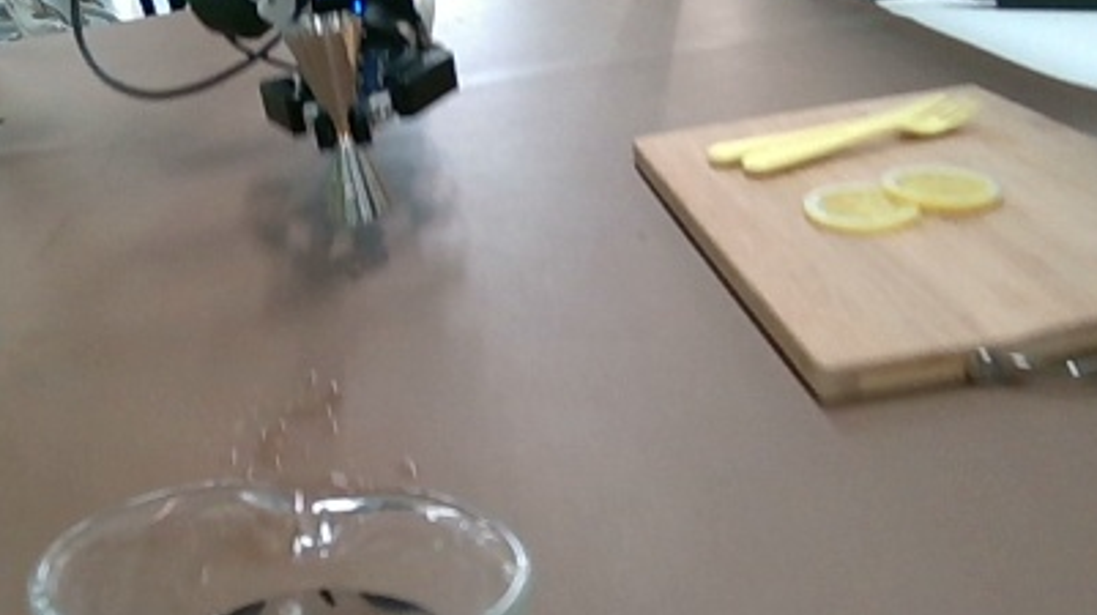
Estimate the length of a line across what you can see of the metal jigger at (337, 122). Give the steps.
Physical span ≈ 13.6 cm
Edge pixels: (321, 16), (354, 226)
Span in pixels = √((354 − 321)² + (226 − 16)²) = 213 px
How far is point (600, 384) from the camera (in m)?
0.48
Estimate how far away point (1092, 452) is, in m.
0.39
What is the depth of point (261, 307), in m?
0.62
